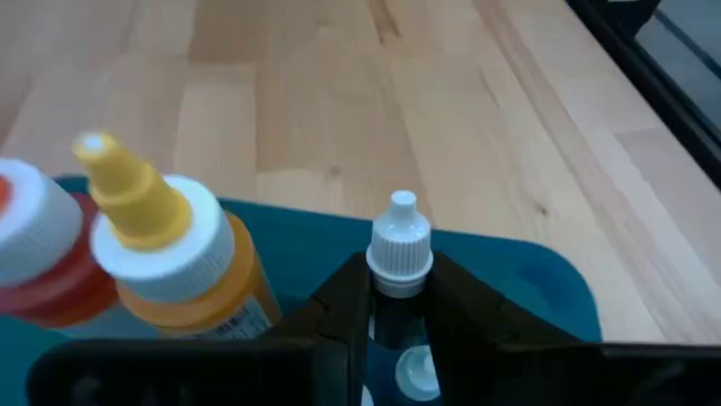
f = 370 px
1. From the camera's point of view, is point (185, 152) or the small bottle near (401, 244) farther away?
Looks like point (185, 152).
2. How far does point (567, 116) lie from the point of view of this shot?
25.6 centimetres.
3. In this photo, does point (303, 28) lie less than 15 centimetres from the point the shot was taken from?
nope
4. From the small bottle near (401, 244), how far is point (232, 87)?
They're about 21.3 centimetres apart.
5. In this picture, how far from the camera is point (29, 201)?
7.8 centimetres, roughly.
